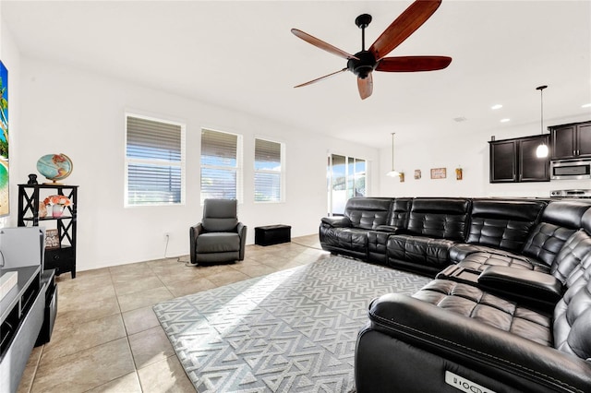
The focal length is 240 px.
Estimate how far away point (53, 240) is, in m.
2.938
